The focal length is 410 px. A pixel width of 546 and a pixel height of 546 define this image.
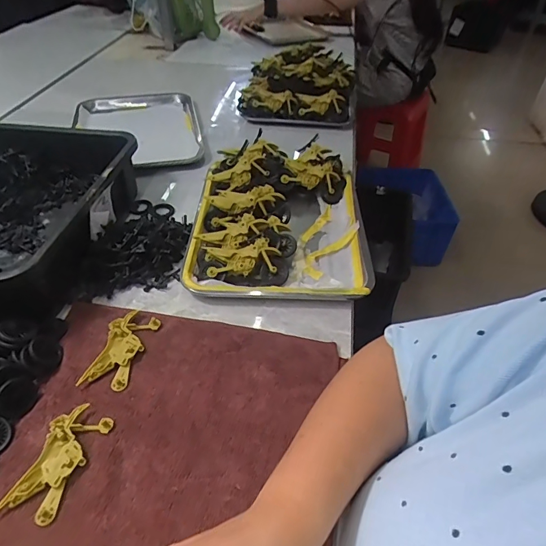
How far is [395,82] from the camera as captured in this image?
1.688m

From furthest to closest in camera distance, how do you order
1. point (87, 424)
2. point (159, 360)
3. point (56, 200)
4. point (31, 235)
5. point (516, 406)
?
point (56, 200), point (31, 235), point (159, 360), point (87, 424), point (516, 406)

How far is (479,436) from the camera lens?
0.834 ft

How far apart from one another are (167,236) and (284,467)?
39.1 centimetres

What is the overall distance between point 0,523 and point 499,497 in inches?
15.13

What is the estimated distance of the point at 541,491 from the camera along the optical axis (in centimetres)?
19.7

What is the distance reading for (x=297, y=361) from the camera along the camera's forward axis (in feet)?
1.550

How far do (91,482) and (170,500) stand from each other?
0.245ft

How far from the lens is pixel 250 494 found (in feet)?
1.212

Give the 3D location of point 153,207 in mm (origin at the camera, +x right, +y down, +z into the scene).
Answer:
(-204, -111, 701)

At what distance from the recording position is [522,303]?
0.285m

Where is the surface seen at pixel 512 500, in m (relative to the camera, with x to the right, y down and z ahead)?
(0.119, 0.113, 0.205)

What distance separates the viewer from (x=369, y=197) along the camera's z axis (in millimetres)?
1324

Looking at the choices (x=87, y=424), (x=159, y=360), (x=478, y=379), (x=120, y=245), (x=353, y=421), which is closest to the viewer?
(x=478, y=379)

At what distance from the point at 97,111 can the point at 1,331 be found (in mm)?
718

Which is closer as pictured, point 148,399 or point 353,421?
point 353,421

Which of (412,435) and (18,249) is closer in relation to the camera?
(412,435)

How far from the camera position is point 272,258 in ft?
1.851

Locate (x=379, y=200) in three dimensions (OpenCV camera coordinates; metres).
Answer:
(0.350, -0.239, 1.354)

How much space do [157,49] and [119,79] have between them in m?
0.167

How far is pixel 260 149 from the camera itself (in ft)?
2.394

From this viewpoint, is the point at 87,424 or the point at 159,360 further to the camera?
the point at 159,360

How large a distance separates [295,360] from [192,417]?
13.0cm
